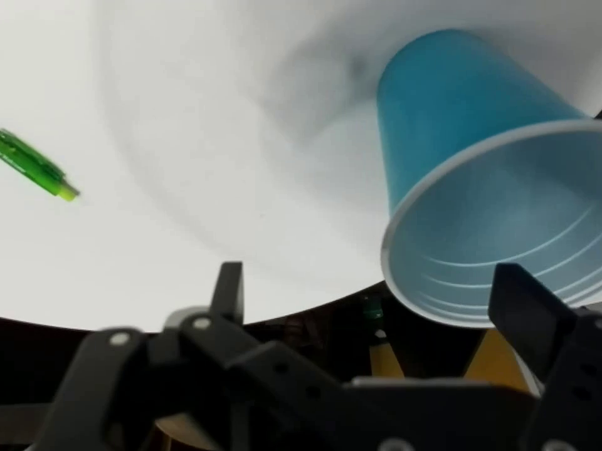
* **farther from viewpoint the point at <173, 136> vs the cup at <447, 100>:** The point at <173, 136>
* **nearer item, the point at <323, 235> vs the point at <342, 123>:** The point at <342, 123>
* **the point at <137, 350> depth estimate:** 4.0 in
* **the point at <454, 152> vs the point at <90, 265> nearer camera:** The point at <454, 152>
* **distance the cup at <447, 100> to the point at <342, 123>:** 3.5 in
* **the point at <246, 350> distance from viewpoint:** 3.9 in
